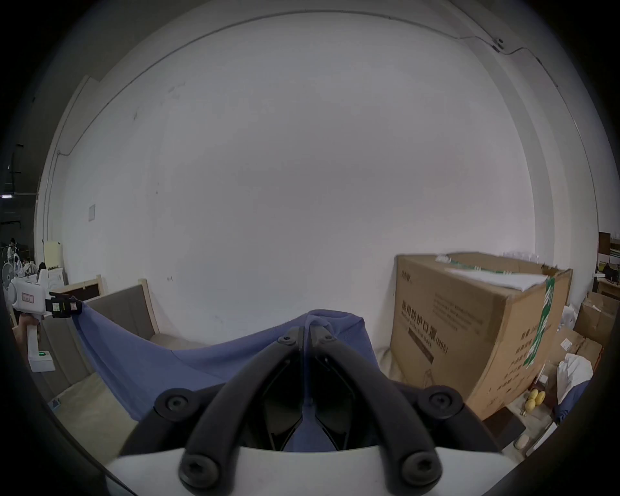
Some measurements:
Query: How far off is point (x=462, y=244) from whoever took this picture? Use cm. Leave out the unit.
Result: 75.5
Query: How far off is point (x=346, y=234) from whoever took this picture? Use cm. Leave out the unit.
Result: 80.1
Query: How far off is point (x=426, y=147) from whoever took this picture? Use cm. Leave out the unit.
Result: 72.4
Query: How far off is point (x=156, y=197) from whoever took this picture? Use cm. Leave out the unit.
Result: 84.6
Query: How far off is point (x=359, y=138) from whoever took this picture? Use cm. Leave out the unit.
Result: 75.4
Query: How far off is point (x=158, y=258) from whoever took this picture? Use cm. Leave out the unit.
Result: 87.7
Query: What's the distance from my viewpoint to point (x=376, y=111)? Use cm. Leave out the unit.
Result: 73.0
